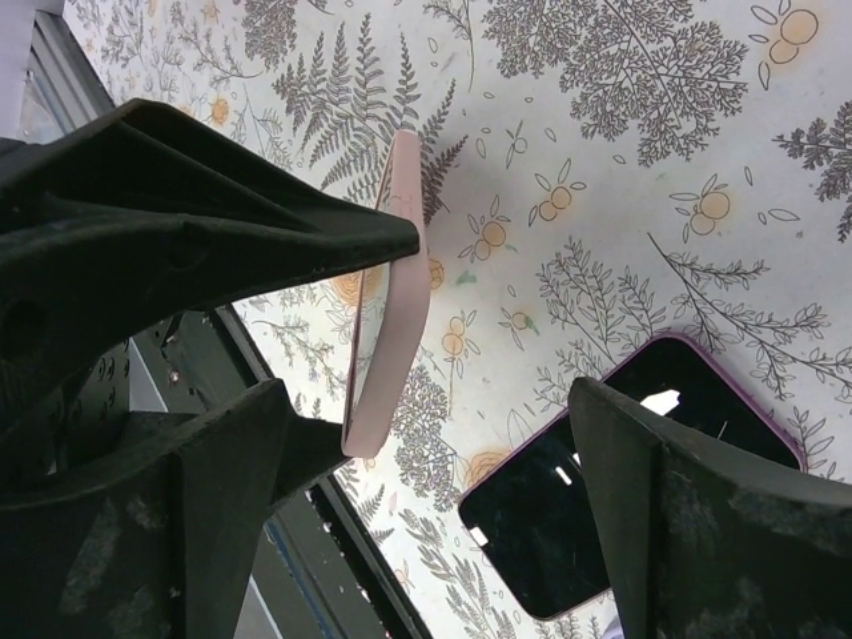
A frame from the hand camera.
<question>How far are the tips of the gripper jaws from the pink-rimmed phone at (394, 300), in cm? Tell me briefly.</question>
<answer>Measured from the fingertips, the pink-rimmed phone at (394, 300) is 2.8 cm away.</answer>
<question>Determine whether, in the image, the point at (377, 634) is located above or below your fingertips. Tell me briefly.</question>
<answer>The point at (377, 634) appears below the fingertips in the image.</answer>
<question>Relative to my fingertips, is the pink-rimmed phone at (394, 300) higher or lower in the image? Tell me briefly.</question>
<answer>The pink-rimmed phone at (394, 300) is higher in the image.</answer>
